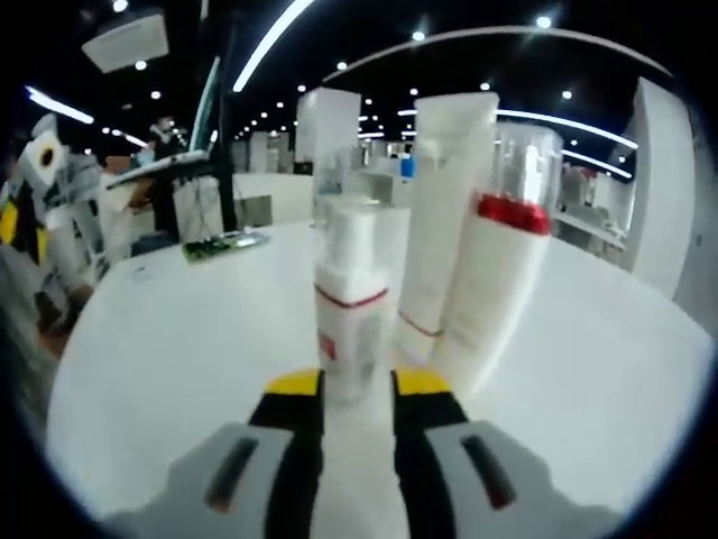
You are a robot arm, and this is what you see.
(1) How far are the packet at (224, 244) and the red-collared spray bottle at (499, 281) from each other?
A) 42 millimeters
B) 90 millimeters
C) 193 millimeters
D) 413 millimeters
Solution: D)
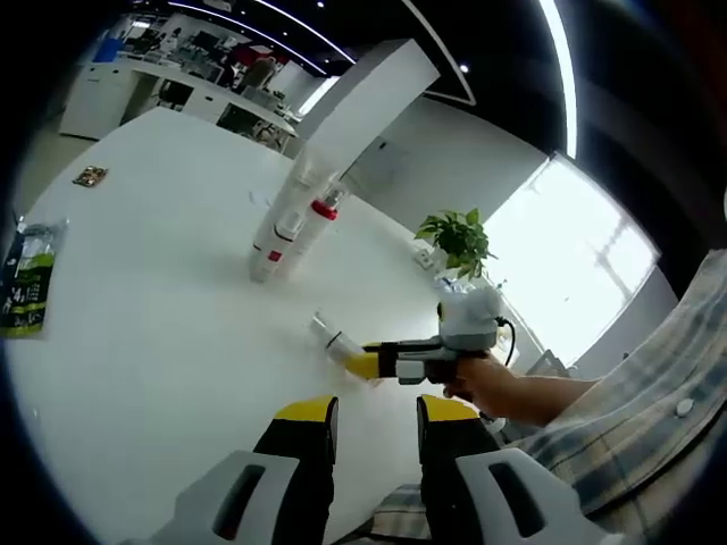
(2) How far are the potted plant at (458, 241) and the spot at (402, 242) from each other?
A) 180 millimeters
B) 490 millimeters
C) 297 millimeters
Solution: C)
